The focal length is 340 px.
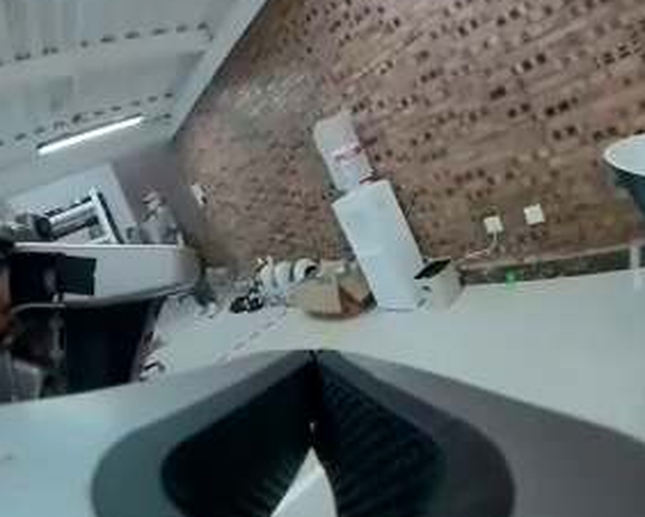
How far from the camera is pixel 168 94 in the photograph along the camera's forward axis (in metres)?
4.075

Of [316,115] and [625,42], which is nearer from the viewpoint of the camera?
[625,42]

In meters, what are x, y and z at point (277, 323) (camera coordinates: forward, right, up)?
(3.111, -0.393, -0.584)

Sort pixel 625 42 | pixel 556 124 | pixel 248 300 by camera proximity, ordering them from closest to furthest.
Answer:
1. pixel 625 42
2. pixel 556 124
3. pixel 248 300

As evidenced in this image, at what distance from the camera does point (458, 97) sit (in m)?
1.623

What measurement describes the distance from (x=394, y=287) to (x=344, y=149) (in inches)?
36.72

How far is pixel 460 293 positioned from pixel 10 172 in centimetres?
487.1

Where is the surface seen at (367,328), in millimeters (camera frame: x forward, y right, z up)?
(2336, 295, -469)

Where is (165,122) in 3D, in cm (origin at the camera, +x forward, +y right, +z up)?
(442.8, -227.2, 188.0)

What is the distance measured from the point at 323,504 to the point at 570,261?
1617 mm

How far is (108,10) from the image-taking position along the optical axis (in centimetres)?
194.1

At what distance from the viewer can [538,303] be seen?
1648mm

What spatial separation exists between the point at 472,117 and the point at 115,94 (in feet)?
12.526

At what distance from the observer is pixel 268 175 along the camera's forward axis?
126.11 inches

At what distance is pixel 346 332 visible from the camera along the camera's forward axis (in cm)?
239.2

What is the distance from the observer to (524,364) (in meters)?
1.353

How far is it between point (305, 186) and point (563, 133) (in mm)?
2010

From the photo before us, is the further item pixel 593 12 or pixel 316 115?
pixel 316 115

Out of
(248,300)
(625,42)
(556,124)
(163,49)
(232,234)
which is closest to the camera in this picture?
(625,42)

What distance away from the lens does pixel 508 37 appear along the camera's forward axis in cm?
128.6

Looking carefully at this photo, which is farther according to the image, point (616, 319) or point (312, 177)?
point (312, 177)

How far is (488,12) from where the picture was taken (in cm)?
127.6

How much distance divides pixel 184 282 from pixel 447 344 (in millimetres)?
1778
